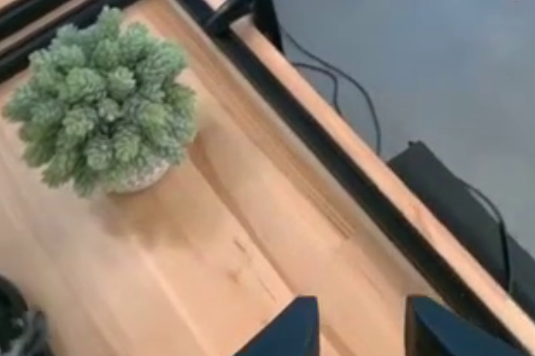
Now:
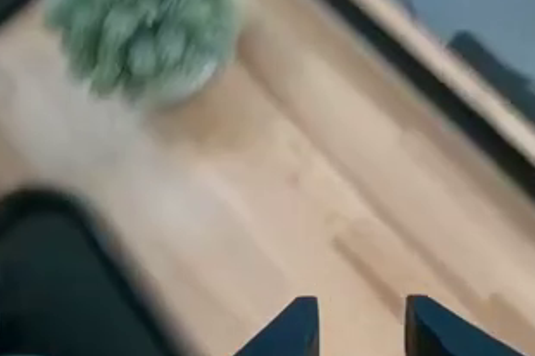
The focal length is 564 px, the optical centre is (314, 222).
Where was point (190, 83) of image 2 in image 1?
[142, 181]
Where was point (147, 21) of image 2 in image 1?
[107, 119]
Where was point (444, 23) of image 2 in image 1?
[399, 133]
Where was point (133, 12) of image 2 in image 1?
[95, 110]
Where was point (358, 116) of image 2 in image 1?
[301, 222]
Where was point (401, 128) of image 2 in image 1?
[341, 236]
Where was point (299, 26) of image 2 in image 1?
[253, 134]
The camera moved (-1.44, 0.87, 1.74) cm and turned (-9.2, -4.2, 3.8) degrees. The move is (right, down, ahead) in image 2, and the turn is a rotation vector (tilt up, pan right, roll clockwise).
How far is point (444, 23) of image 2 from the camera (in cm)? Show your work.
Same point in image 1: (399, 133)
Lens distortion: small
With the camera's turn undone = (399, 133) rotated by (9.2, 4.2, -3.8) degrees = (437, 28)
Disparity in x = 437 − 444 = -7 px, too small to triangulate
Depth by eye ≈ 143.6 cm
